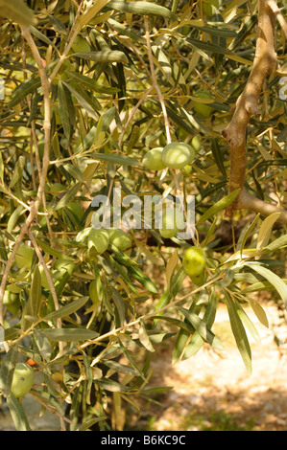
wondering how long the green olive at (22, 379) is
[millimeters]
21
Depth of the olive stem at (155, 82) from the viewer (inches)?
21.3
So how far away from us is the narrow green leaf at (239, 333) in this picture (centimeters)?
52.5
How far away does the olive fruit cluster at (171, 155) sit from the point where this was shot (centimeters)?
51.2
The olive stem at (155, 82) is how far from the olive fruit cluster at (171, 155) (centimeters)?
6.0
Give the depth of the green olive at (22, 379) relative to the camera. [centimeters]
49.1
